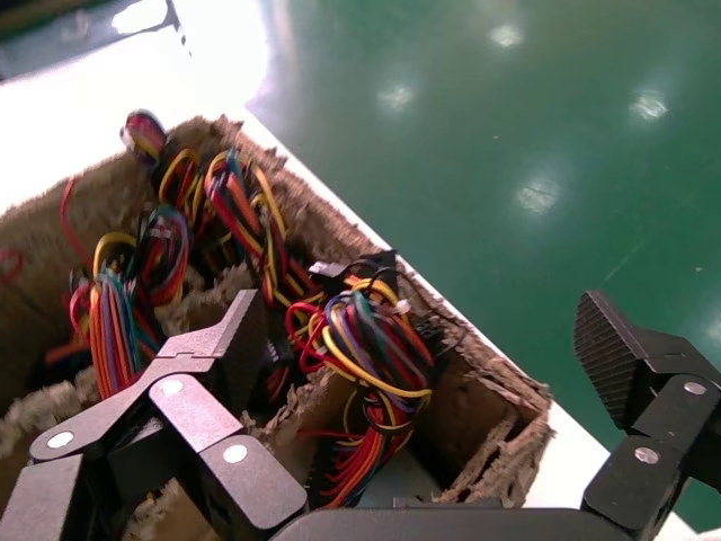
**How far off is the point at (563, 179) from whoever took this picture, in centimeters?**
~154.0 cm

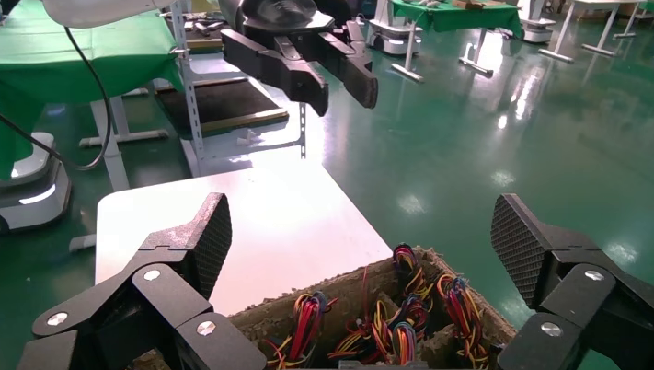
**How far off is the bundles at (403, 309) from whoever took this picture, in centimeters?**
~40.6 cm

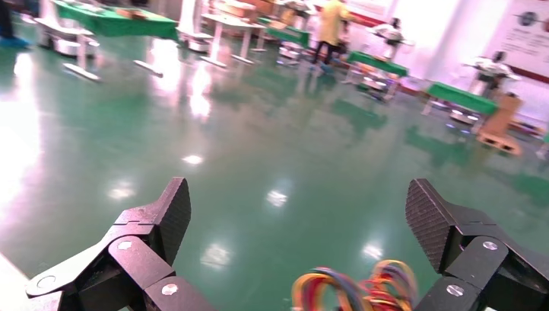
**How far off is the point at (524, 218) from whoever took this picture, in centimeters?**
~278.1 cm

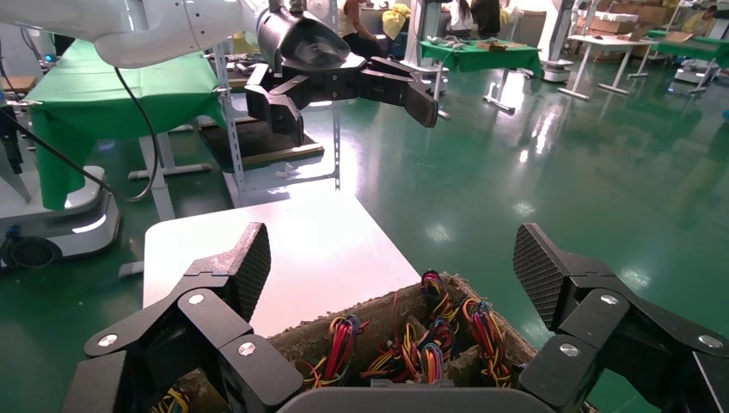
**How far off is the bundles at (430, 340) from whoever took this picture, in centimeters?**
~40.1 cm

